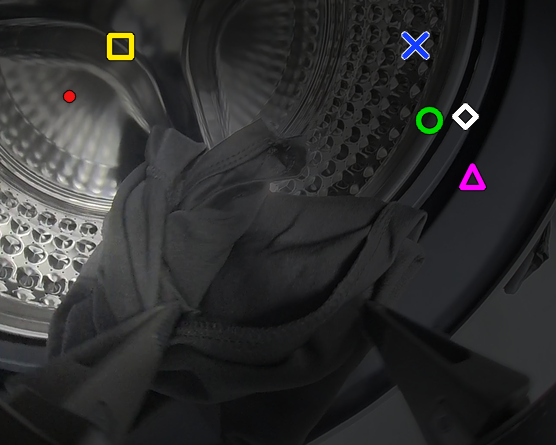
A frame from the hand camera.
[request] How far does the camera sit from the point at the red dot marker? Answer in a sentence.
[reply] The point at the red dot marker sits about 0.152 m away.
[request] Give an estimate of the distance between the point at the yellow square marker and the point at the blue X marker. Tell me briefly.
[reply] About 0.308 m, straight-line.
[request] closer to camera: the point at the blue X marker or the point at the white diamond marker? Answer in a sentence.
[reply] That's the point at the white diamond marker.
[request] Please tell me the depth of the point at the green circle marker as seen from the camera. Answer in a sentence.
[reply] The point at the green circle marker sits about 0.110 m away.
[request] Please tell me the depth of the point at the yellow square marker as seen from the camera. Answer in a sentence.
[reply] It's roughly 0.150 m from the lens.
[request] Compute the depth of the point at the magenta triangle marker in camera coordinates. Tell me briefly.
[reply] 0.095 m from the camera.
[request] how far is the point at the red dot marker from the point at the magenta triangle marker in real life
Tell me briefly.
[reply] Looks like 0.341 m.
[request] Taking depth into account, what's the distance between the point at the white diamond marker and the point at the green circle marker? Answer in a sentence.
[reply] They're about 0.022 m apart.
